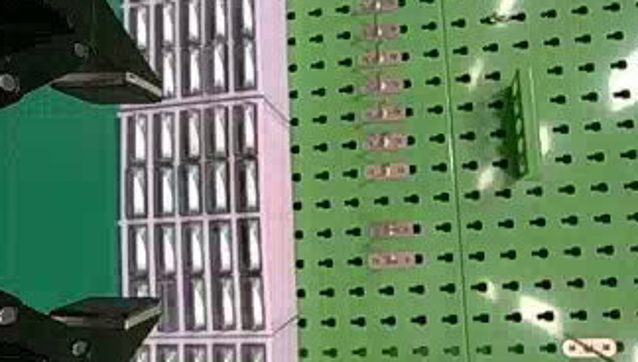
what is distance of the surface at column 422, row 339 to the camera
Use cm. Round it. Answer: 67
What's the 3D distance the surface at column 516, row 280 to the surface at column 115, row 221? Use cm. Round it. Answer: 62
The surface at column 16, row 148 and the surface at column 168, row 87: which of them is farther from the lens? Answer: surface at column 168, row 87
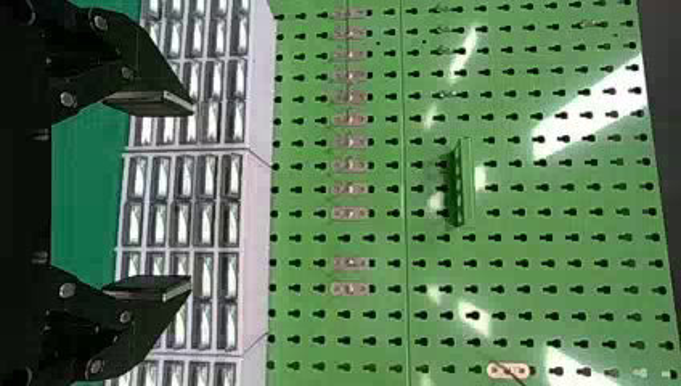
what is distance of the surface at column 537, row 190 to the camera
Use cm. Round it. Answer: 69
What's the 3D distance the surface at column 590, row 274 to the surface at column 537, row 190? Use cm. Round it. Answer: 19
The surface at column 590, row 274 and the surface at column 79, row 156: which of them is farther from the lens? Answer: surface at column 590, row 274
